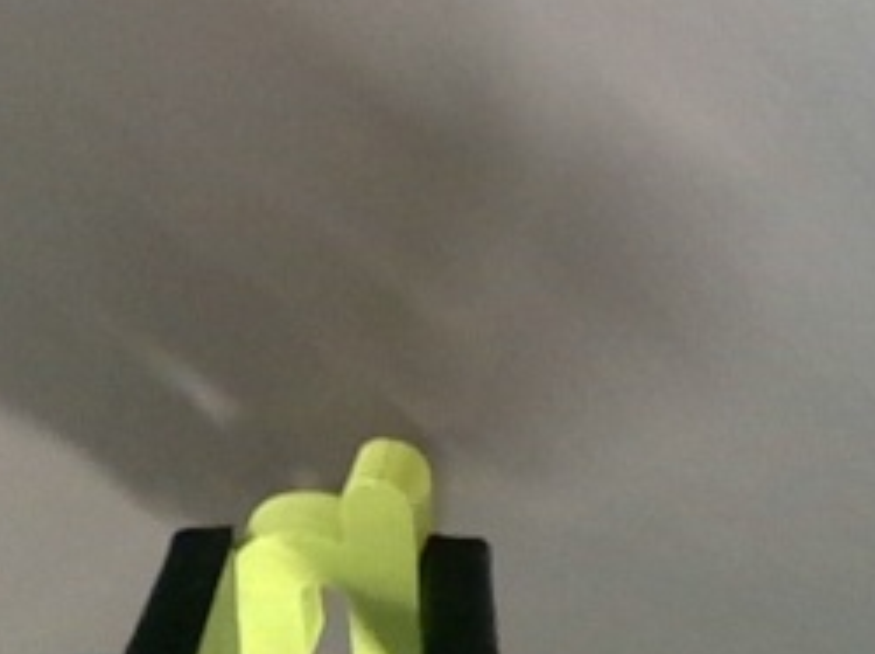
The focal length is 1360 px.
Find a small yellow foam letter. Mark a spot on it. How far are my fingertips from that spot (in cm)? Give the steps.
Where the fingertips would meet: at (328, 653), depth ≈ 16.4 cm
Small yellow foam letter: at (334, 568), depth ≈ 15.4 cm
Forward = object depth - fingertip depth = 15.4 - 16.4 = -1.0 cm
Right of the fingertips ≈ 0.1 cm
Down from the fingertips ≈ -1.4 cm
Straight-line distance = √(forward² + right² + down²) = √((-1.0)² + 0.1² + (-1.4)²) = 1.7 cm
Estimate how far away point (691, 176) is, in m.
0.141
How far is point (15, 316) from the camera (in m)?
0.164
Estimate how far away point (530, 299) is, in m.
0.152
